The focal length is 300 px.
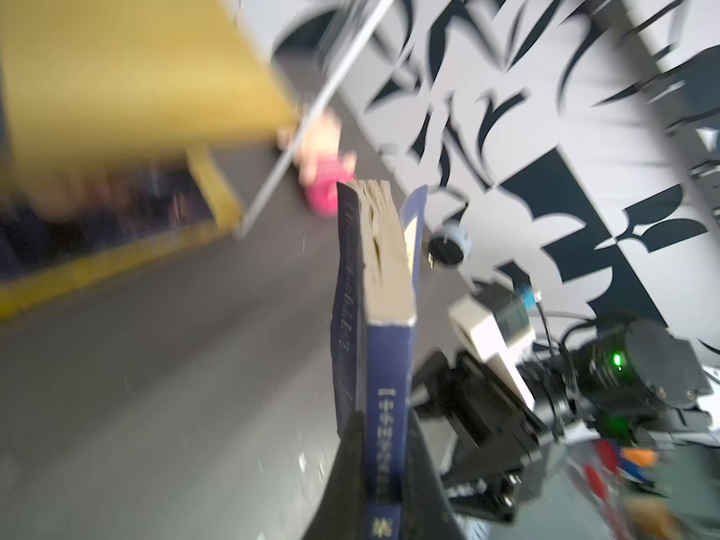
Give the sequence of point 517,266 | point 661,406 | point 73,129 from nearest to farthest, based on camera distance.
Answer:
1. point 73,129
2. point 661,406
3. point 517,266

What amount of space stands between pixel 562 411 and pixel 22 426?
0.432 metres

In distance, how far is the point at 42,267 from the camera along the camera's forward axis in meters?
0.233

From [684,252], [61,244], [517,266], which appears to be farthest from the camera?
[517,266]

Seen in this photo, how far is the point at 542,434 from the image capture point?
20.4cm

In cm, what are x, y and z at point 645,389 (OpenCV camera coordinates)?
(19.1, 7.5, 19.2)

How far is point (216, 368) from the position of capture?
0.354m

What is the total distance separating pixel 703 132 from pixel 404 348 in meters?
0.679

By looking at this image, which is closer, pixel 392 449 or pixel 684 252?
pixel 392 449

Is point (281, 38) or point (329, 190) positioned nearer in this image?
point (329, 190)

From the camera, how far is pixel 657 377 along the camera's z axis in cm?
19.3

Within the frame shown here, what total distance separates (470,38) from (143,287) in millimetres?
657

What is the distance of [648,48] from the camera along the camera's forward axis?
410 millimetres

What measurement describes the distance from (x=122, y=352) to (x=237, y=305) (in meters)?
0.116

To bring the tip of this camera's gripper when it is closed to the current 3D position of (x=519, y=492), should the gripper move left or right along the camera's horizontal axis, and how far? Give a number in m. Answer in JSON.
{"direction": "right", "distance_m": 0.102}

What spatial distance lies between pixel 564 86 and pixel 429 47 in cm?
26.9

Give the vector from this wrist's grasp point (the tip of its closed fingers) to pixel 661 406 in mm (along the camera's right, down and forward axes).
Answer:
(195, 38, 95)

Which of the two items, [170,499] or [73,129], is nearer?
[73,129]

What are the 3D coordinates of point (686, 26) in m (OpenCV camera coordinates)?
(0.478, -0.333, 0.396)

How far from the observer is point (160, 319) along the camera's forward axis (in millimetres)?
341

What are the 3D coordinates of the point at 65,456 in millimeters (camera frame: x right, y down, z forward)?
(-241, 143, 271)

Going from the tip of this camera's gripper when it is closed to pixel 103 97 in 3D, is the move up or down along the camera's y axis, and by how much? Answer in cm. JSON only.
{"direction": "up", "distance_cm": 13.9}

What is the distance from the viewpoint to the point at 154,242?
285mm

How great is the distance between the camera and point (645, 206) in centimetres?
51.8

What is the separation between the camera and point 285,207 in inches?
19.22

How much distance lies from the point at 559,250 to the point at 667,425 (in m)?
0.481

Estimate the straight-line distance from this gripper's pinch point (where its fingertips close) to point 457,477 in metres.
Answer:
0.147
